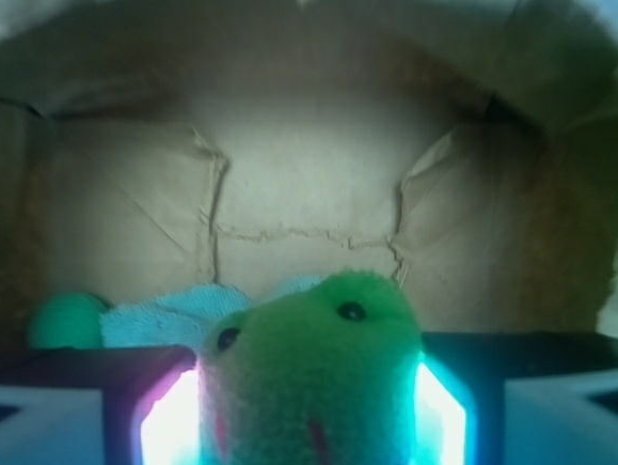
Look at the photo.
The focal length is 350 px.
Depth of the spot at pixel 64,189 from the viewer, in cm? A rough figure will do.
It's about 18 cm away.
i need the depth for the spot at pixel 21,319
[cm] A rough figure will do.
Its depth is about 17 cm.
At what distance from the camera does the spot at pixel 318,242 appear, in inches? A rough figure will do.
Looks like 8 in.
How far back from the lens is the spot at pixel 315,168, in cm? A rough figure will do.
About 19 cm.
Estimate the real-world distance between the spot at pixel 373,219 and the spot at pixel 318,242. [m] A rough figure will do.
I'd say 0.03 m.
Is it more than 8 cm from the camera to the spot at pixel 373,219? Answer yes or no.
Yes
